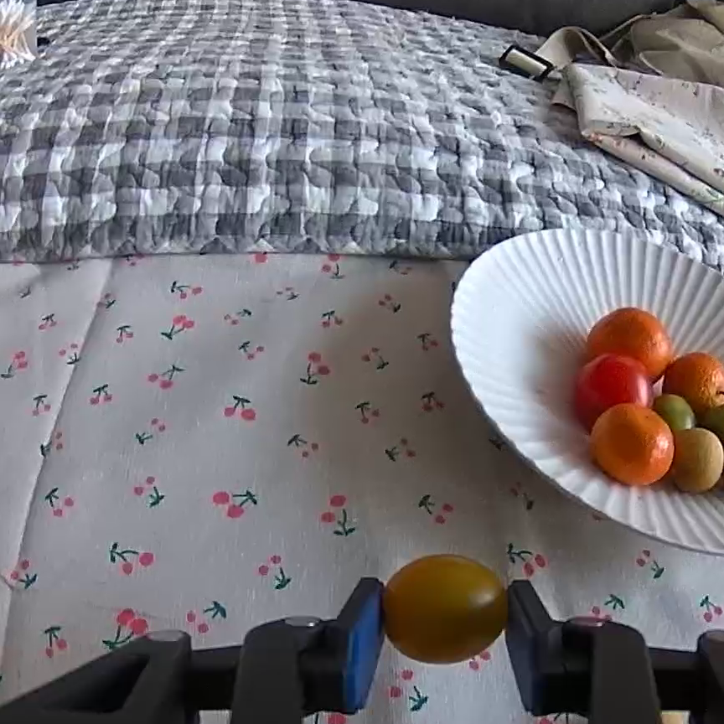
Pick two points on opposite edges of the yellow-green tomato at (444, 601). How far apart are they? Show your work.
Real size ≈ 2.6 cm
Endpoints: (444, 554), (444, 664)
Size in the image = 664 - 554 = 110 px
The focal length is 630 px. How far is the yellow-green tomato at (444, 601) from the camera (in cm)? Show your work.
Depth = focal length × real size / size in the image = 630 × 2.6 / 110 = 14.9 cm
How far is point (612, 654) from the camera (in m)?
0.090
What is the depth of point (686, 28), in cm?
58.9
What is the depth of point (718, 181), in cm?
40.1
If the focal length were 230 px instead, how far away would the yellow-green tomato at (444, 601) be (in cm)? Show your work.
Depth = focal length × real size / size in the image = 230 × 2.6 / 110 = 5.4 cm
